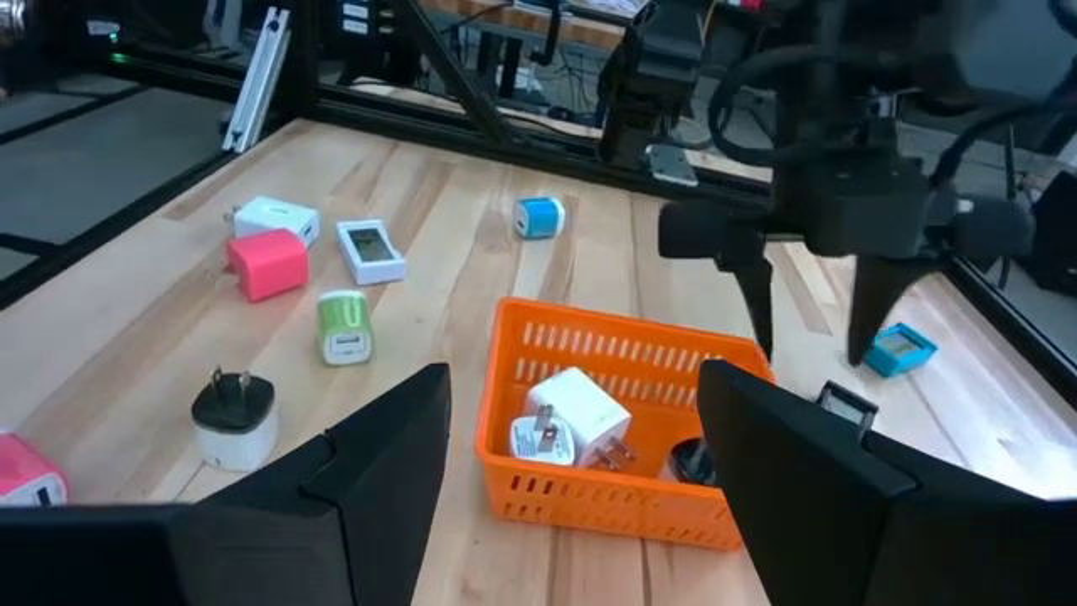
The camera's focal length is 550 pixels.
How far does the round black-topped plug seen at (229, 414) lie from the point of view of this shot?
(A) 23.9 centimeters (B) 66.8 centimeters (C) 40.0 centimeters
(A) 23.9 centimeters
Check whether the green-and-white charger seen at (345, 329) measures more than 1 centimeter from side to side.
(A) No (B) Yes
(B) Yes
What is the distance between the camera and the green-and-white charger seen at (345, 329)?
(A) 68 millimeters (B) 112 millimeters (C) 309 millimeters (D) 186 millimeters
(C) 309 millimeters
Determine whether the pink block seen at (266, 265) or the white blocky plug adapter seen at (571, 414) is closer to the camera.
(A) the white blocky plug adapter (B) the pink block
(A) the white blocky plug adapter
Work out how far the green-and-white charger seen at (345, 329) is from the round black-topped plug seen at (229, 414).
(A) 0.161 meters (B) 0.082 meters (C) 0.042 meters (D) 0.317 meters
(B) 0.082 meters
